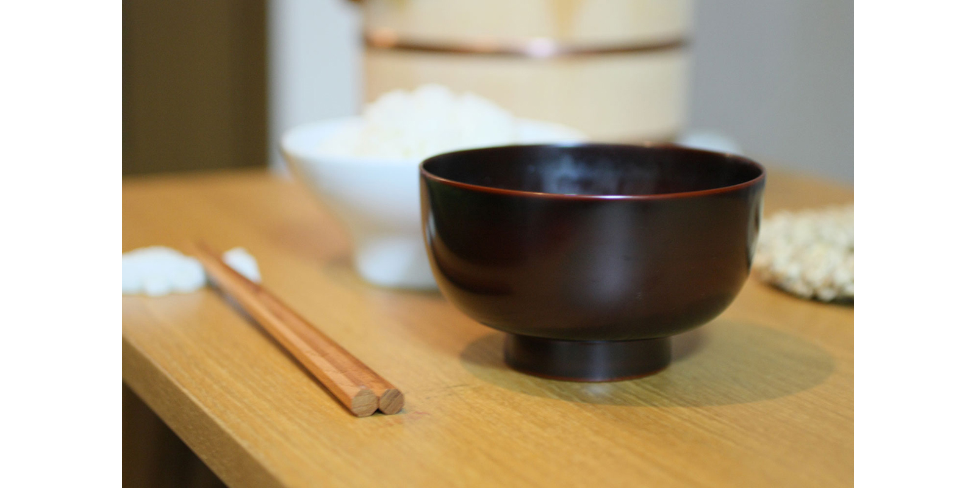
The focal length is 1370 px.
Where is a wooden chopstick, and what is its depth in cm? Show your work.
Location: (305, 343)
Edges: (194, 251), (393, 413)
Size in pixels = √((393 - 194)² + (413 - 251)²) = 257 px
Physical size ≈ 9.1 cm
Distance = focal length · physical size / size in pixels = 1370 · 9.1 / 257 = 48.5 cm
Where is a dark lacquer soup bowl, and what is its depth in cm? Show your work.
Location: (590, 247)
Edges: (427, 247), (751, 247)
Size in pixels = 751 - 427 = 324 px
Physical size ≈ 10.8 cm
Distance = focal length · physical size / size in pixels = 1370 · 10.8 / 324 = 45.7 cm
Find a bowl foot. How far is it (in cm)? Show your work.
Location: (587, 357)
Edges: (505, 355), (668, 359)
Size in pixels = √((668 - 505)² + (359 - 355)²) = 163 px
Physical size ≈ 5.8 cm
Distance = focal length · physical size / size in pixels = 1370 · 5.8 / 163 = 48.7 cm
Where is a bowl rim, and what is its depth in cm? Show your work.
Location: (598, 198)
Edges: (423, 175), (765, 175)
Size in pixels = 765 - 423 = 342 px
Physical size ≈ 11.2 cm
Distance = focal length · physical size / size in pixels = 1370 · 11.2 / 342 = 44.9 cm
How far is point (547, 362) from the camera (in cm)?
48.3
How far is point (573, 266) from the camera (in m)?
0.446
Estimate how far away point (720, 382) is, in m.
0.483
